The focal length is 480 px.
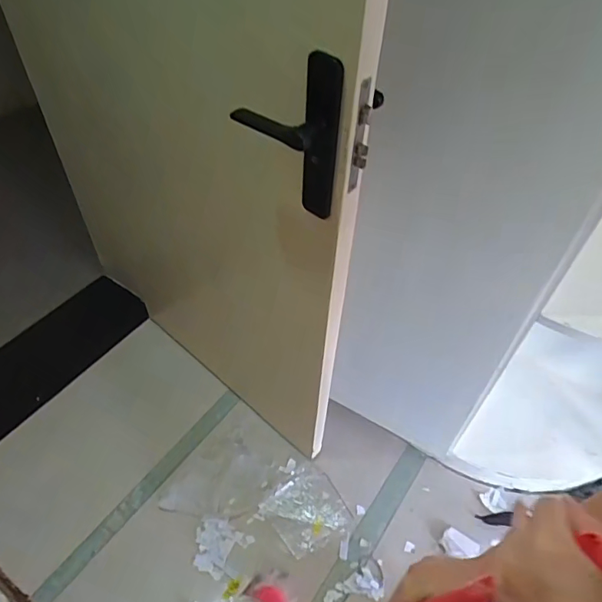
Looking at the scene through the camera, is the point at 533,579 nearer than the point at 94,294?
Yes

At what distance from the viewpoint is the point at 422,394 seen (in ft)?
3.564

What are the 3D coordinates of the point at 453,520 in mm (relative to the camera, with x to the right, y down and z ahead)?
(393, 567, 1247)

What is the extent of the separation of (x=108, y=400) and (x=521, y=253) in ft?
3.734

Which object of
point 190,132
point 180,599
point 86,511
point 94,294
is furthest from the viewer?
point 94,294

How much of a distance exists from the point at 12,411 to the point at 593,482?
5.326 feet

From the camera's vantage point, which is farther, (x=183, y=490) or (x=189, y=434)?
(x=189, y=434)

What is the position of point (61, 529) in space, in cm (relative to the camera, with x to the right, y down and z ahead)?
(-60.8, 57.8, 122.6)

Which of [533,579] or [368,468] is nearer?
[533,579]

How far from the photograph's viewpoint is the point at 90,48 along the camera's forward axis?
919 mm

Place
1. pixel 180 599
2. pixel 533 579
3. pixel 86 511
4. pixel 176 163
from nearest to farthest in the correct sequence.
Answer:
pixel 533 579 → pixel 176 163 → pixel 180 599 → pixel 86 511

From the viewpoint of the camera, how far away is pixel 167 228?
1.092 m

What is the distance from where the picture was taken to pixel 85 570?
1155mm

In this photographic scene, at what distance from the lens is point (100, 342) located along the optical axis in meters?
1.536

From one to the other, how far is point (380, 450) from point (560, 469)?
465 millimetres

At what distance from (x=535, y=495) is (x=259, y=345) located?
0.843 metres

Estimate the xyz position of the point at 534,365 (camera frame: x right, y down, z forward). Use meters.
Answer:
(0.634, 0.174, 1.316)

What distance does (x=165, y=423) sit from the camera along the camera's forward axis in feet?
4.570

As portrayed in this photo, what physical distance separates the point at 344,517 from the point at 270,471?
0.732ft

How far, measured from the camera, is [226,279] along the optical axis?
1.051m

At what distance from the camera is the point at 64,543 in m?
1.218

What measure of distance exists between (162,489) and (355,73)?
110.8 centimetres

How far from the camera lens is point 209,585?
1.154m
